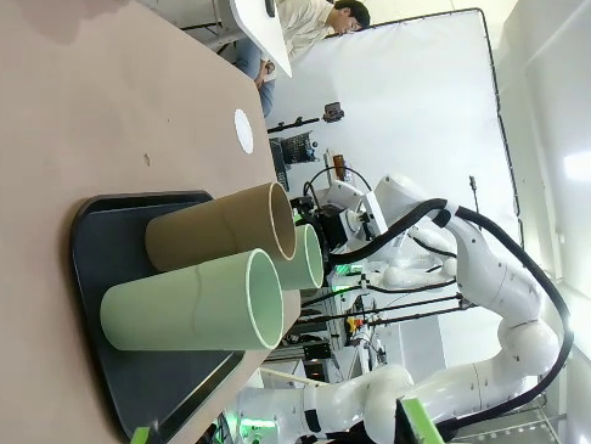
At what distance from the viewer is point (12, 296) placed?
11.12 inches

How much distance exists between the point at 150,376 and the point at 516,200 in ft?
10.973

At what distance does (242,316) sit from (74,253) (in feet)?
0.515

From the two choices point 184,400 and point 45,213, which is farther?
point 184,400

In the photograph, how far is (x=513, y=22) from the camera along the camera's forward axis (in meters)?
3.564

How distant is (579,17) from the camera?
2.546 m

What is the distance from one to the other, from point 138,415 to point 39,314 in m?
0.156

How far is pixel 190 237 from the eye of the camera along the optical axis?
45.4cm

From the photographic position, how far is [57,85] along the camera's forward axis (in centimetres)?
36.8

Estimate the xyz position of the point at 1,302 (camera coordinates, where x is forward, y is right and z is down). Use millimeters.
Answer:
(271, -216, 56)

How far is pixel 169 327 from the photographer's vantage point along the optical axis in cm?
35.2

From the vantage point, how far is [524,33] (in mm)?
3429

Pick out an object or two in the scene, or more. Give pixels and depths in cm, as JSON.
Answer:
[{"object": "tray", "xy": [94, 213], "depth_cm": 39.6}]

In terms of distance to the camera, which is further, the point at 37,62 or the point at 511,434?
the point at 511,434

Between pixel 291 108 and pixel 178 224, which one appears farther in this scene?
pixel 291 108

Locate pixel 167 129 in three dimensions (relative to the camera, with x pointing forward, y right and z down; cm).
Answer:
(57.7, -17.4, -12.8)

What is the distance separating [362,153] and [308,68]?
0.761 m

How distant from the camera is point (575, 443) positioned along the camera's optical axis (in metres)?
3.169
